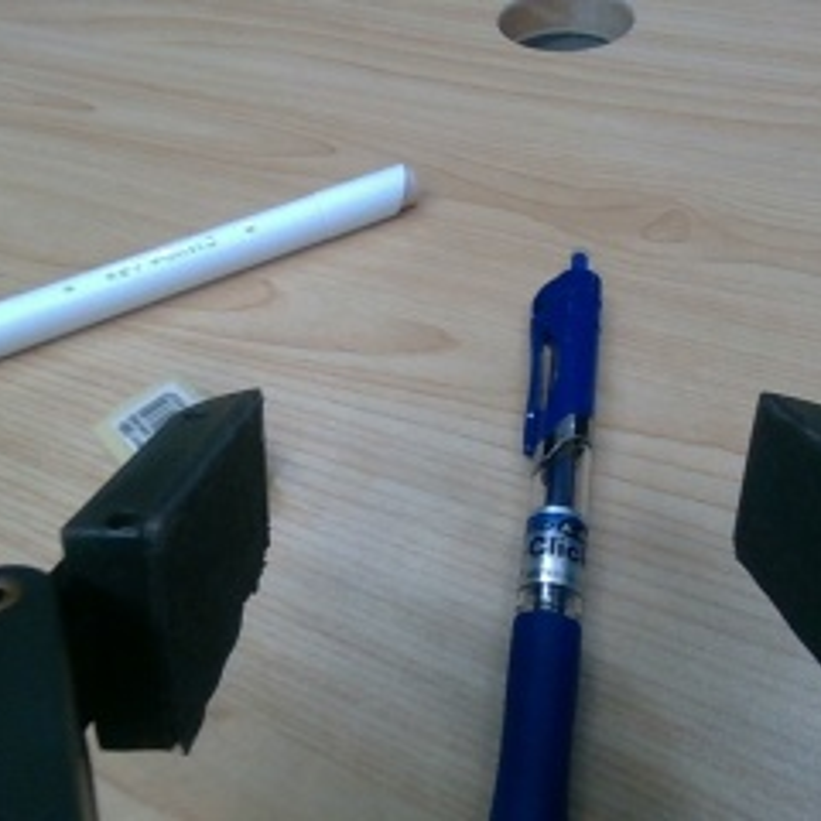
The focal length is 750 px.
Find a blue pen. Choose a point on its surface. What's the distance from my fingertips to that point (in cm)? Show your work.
Where the fingertips would meet: pixel (488, 453), depth ~ 11.2 cm
Blue pen: pixel (535, 767), depth ~ 11.0 cm
Ahead = object depth - fingertip depth = 11.0 - 11.2 = -0.2 cm
Right of the fingertips ~ 0.7 cm
Down from the fingertips ~ 4.7 cm
Distance = sqrt(ahead**2 + right**2 + down**2) = sqrt((-0.2)**2 + 0.7**2 + 4.7**2) = 4.8 cm
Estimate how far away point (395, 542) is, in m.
0.147
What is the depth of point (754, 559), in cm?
9.8
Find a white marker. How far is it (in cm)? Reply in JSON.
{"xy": [39, 316], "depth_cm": 18.3}
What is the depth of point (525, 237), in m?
0.200
